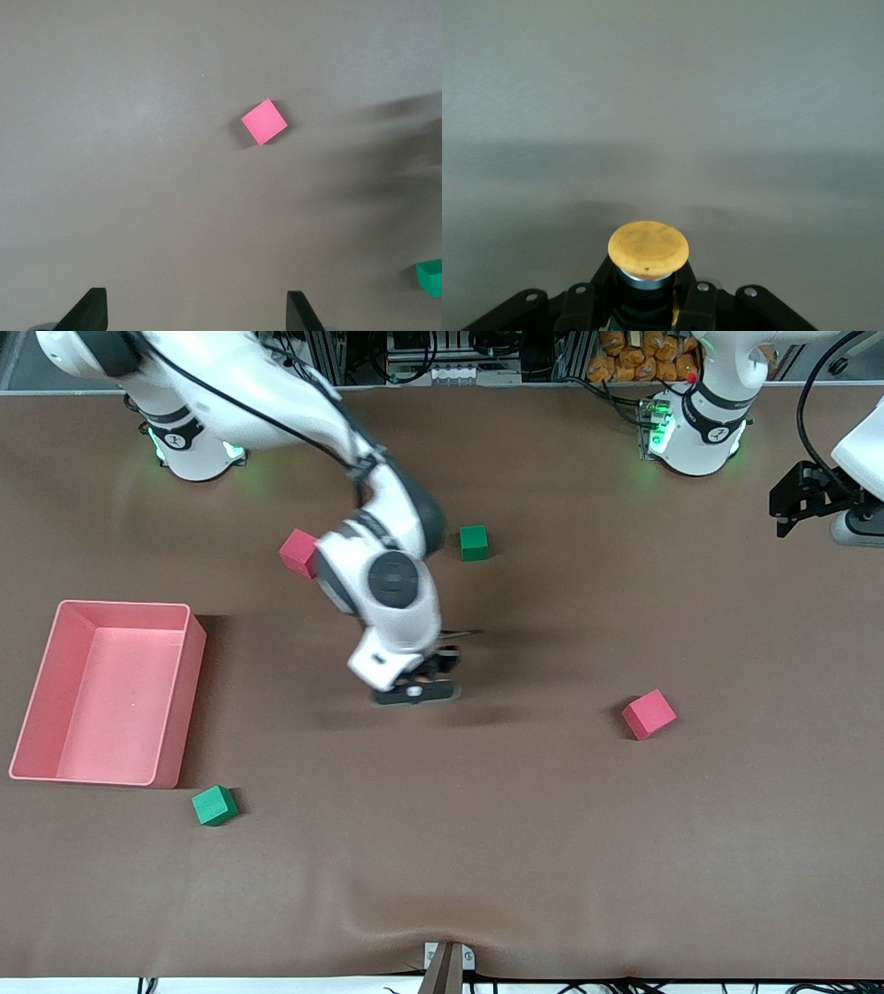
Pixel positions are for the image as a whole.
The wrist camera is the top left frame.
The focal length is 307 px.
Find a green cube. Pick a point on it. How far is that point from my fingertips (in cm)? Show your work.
Where the fingertips would meet: pixel (197, 308), depth ≈ 16.4 cm
Green cube: pixel (437, 278), depth ≈ 58.0 cm
Forward = object depth - fingertip depth = 58.0 - 16.4 = 41.6 cm
Right of the fingertips ≈ 43.4 cm
Down from the fingertips ≈ 10.3 cm
Straight-line distance = sqrt(forward^2 + right^2 + down^2) = sqrt(41.6^2 + 43.4^2 + 10.3^2) = 61.0 cm
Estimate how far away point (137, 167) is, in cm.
63.7
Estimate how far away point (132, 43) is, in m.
0.584
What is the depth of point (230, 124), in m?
0.600
